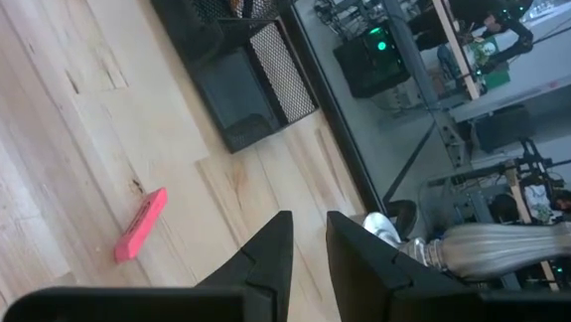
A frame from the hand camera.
Input: the depth at the spot at x=357, y=320?
A. 5.0 inches
B. 3.0 inches
Output: B
Input: The spot at x=547, y=133 vs the spot at x=546, y=188, which is nearer the lens?
A. the spot at x=547, y=133
B. the spot at x=546, y=188
Output: B
Input: Please compare the spot at x=456, y=178 and the spot at x=186, y=252 and say which is nearer to the camera.
A. the spot at x=456, y=178
B. the spot at x=186, y=252
Output: B
Input: What's the z-distance of the spot at x=49, y=171 from the camera?
A. 10.9 inches
B. 7.1 inches
Output: B
Input: Estimate how far from the lens the spot at x=163, y=154 is.
A. 33.9 inches
B. 9.5 inches
C. 17.9 inches
Output: B
Input: How much distance lies between the spot at x=546, y=188 and the spot at x=547, y=133, point to point?
A. 30.1 inches
B. 50.7 inches
Output: B
